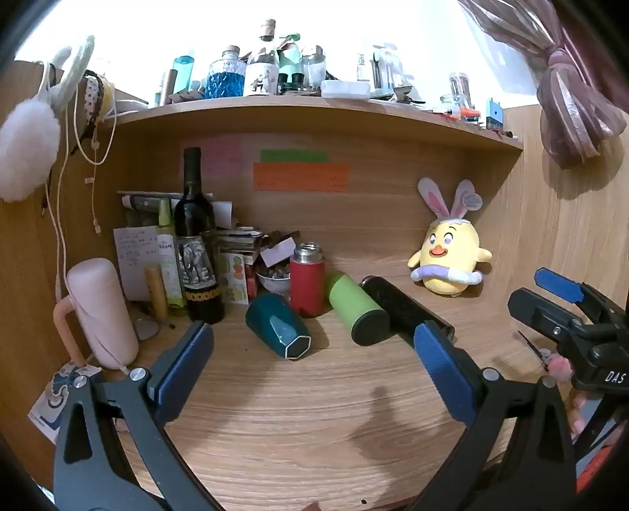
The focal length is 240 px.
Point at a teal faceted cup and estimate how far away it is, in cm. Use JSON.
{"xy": [277, 328], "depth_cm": 31.0}
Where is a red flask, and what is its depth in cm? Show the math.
Position in the image: (308, 280)
Edge pixels: (307, 242), (308, 317)
Size in pixels = √((308 - 307)² + (317 - 242)²) = 75 px
Real size ≈ 13.4 cm
Distance = focal length × real size / size in pixels = 240 × 13.4 / 75 = 42.9 cm
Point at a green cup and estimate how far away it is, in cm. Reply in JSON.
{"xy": [357, 309], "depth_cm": 35.4}
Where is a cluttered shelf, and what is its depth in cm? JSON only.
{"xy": [315, 110], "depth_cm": 29.5}
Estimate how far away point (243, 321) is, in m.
0.405
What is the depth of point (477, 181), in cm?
47.5
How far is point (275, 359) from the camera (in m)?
0.320
